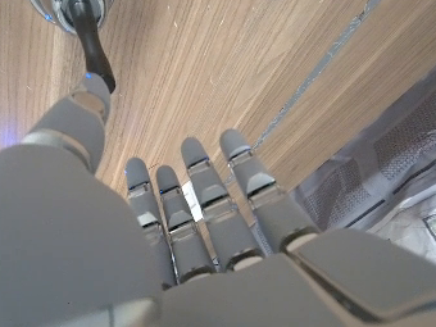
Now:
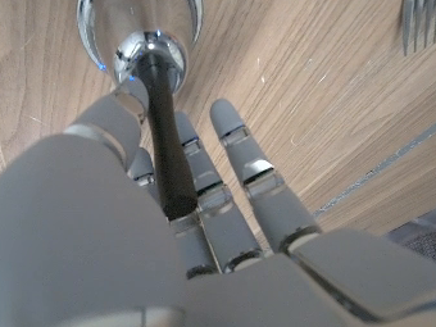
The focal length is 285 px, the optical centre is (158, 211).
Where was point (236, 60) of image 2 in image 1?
[151, 8]
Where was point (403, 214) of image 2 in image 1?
[321, 151]
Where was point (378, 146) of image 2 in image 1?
[282, 84]
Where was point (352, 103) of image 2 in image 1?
[250, 44]
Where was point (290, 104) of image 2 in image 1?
[202, 46]
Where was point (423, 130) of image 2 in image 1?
[313, 67]
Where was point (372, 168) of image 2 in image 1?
[283, 105]
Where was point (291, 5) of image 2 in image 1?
out of view
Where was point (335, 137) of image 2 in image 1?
[245, 76]
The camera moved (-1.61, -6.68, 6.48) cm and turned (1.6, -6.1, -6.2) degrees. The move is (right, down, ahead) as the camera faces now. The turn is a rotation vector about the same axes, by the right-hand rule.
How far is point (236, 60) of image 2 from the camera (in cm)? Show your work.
Match in image 1: (151, 8)
Lens distortion: small, but non-square pixels can throw off triangulation
Depth ≈ 21.1 cm
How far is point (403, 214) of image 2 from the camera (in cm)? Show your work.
Match in image 1: (321, 151)
Lens distortion: small, but non-square pixels can throw off triangulation
Depth ≈ 51.6 cm
